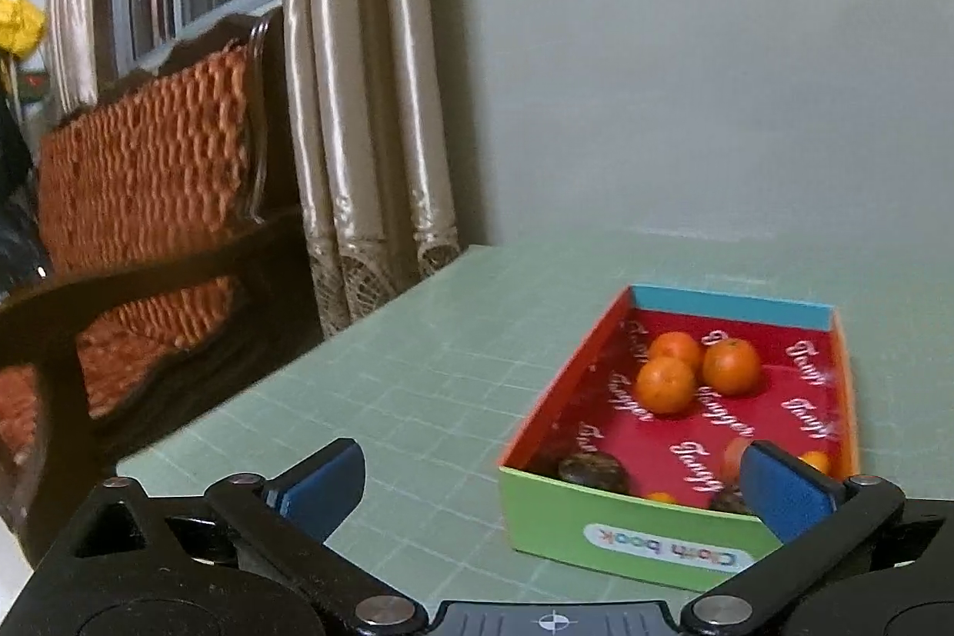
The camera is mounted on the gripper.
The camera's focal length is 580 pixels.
### How wide must the gripper open to fit around the tiny orange fruit at [663, 384]?
A) 40 mm B) 28 mm
A

### What's the distance to the orange cushion at [116, 356] from the camera position?
A) 1667 mm B) 848 mm
B

